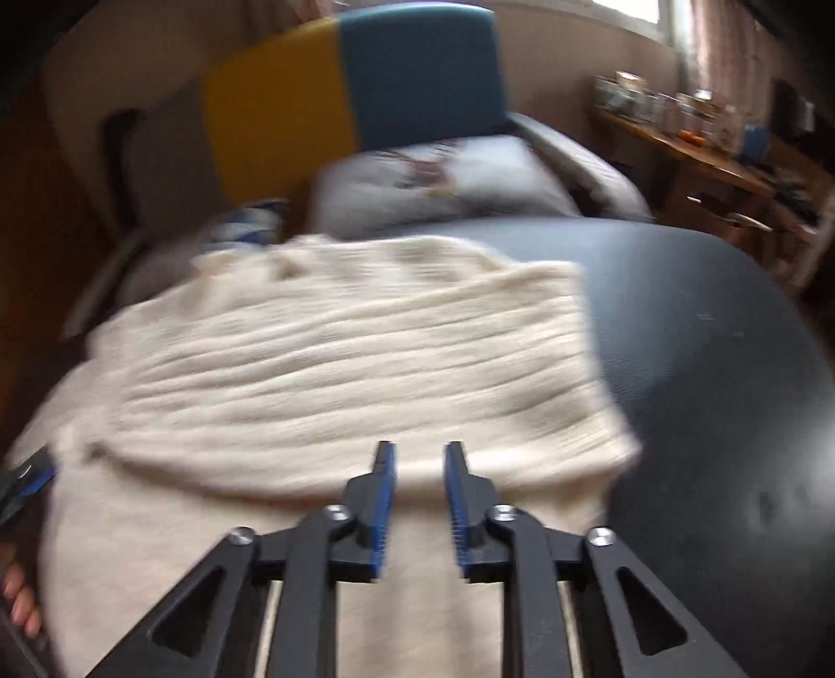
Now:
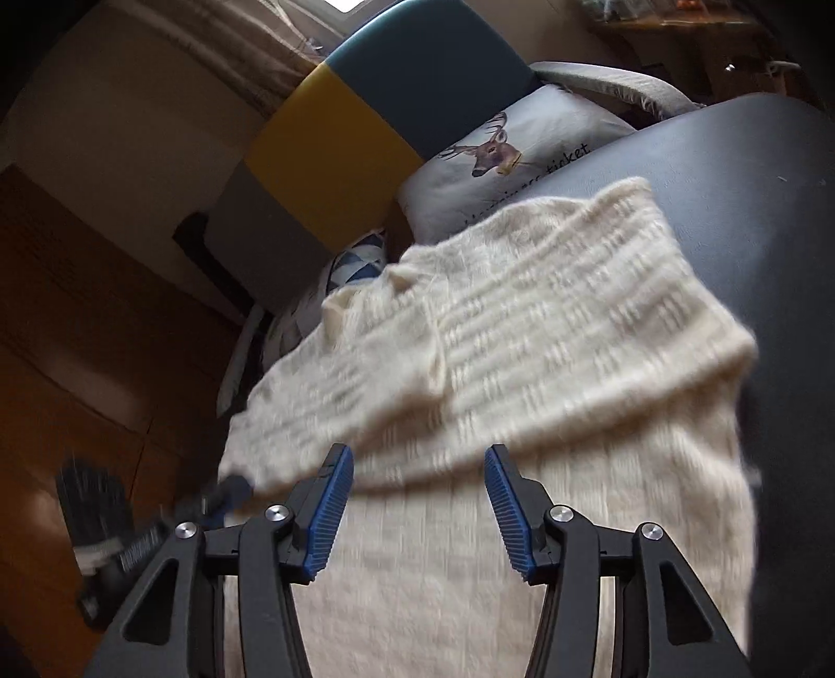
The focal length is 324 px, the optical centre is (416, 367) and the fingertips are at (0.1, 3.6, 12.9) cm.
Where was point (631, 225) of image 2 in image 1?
[549, 307]
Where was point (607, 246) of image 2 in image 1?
[518, 318]
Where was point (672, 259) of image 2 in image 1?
[578, 356]
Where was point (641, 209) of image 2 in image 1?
[564, 296]
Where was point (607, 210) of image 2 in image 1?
[529, 284]
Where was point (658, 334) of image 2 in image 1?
[542, 422]
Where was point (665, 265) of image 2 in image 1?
[570, 359]
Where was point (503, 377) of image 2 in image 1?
[377, 412]
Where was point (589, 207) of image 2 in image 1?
[514, 273]
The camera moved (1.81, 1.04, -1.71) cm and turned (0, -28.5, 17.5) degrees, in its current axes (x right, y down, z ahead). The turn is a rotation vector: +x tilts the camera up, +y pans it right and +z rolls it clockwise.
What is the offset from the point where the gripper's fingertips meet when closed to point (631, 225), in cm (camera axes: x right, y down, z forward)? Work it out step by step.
Match in image 1: (549, 307)
Lens distortion: too large to triangulate
Estimated depth ≈ 13.8 cm
Right of the camera ≈ 12.0 cm
Down from the camera ≈ -7.9 cm
From the fingertips = (right, down, depth) − fingertips = (12.0, -7.9, 13.8) − (0.1, 3.6, 12.9) = (11.9, -11.5, 0.9) cm
Is that point where the fingertips would close? no
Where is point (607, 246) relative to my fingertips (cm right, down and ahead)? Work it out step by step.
Match in image 1: (518, 318)
Lens distortion: too large to triangulate
Estimated depth ≈ 14.9 cm
Right of the camera ≈ 10.7 cm
Down from the camera ≈ -6.8 cm
From the fingertips = (right, down, depth) − fingertips = (10.7, -6.8, 14.9) − (0.1, 3.6, 12.9) = (10.6, -10.4, 2.0) cm
Is that point where the fingertips would close? no
